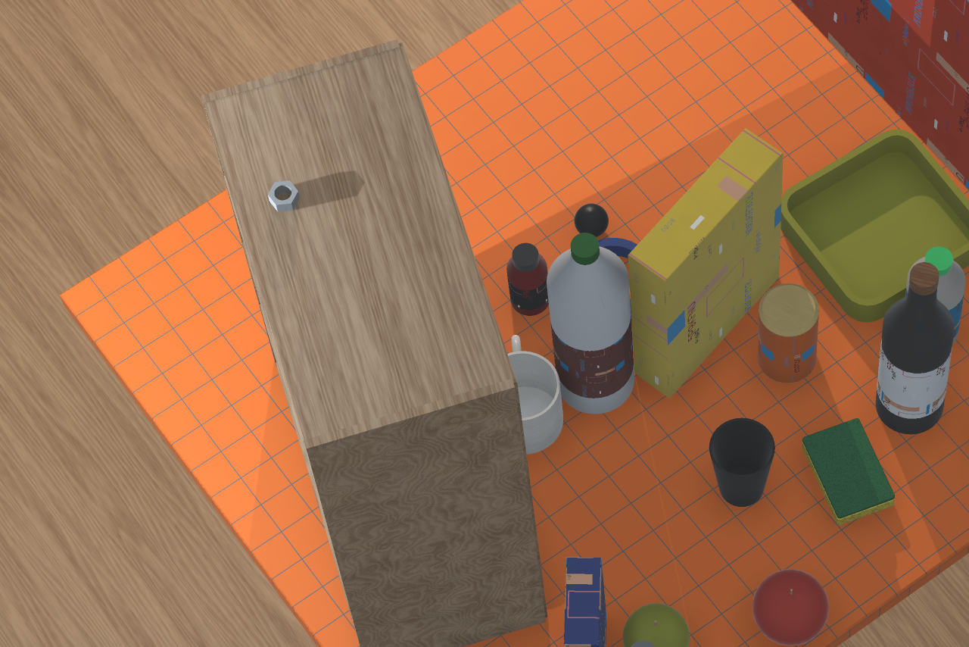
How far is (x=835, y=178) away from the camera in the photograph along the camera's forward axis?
11.963 ft

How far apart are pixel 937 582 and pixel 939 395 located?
3.168 ft

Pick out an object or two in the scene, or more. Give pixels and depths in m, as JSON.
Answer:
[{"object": "sponge", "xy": [848, 471], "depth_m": 3.462}, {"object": "bottle", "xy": [528, 280], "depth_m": 3.540}]

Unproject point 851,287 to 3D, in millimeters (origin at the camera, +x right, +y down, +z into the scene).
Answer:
(419, -41, 3593)

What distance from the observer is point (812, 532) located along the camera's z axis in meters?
3.46

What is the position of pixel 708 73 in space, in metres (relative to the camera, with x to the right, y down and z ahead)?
(0.267, -0.297, 3.743)

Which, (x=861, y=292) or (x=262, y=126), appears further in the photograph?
(x=861, y=292)

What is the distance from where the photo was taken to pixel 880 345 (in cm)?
355.9

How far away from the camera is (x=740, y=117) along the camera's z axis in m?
3.71

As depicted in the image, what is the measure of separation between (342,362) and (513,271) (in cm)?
62.0

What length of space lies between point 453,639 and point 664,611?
231 mm

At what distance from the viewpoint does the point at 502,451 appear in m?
3.04

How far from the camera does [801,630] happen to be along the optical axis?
3.34 meters

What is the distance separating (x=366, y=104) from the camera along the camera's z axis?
3083 mm

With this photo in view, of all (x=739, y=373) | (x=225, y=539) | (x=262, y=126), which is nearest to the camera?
(x=262, y=126)

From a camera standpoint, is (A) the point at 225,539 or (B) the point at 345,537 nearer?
(B) the point at 345,537

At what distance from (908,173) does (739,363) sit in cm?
31.5

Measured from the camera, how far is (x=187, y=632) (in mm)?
4401
